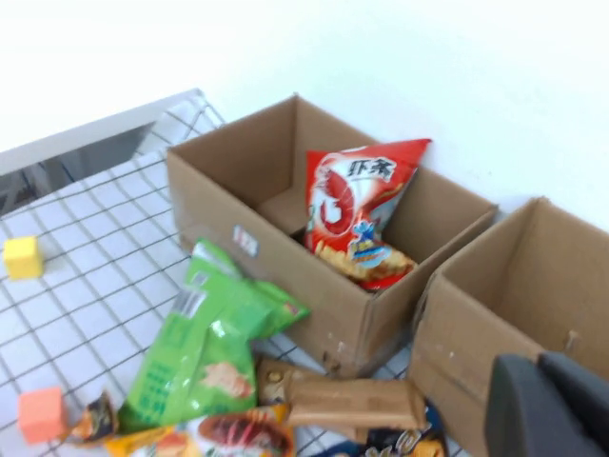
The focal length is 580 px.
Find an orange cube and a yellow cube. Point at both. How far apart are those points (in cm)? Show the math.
Orange cube: pixel (41, 414), depth ≈ 51.8 cm
Yellow cube: pixel (21, 258), depth ≈ 66.0 cm
Gap in the image plane ≈ 16.0 cm
Depth gap = 66.0 - 51.8 = 14.2 cm
Distance = sqrt(gap in the image plane^2 + depth gap^2) = sqrt(16.0^2 + 14.2^2) = 21.4 cm
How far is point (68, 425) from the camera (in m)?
0.546
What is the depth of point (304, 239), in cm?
74.5
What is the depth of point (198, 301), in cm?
53.7
